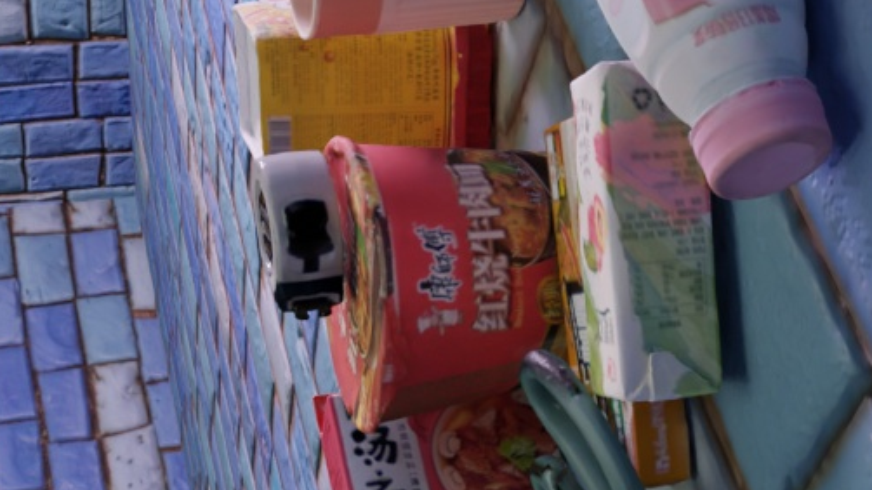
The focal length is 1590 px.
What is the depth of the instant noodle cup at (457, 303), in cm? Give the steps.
Opposite edges: (368, 144), (368, 434)
True size ≈ 13.7 cm
Size in pixels = 434 - 144 = 290 px
Distance from the camera = focal length × true size / size in pixels = 1590 × 13.7 / 290 = 75.1 cm
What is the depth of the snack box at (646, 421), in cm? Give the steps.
Opposite edges: (544, 129), (686, 483)
True size ≈ 15.9 cm
Size in pixels = √((686 - 544)² + (483 - 129)²) = 381 px
Distance from the camera = focal length × true size / size in pixels = 1590 × 15.9 / 381 = 66.4 cm
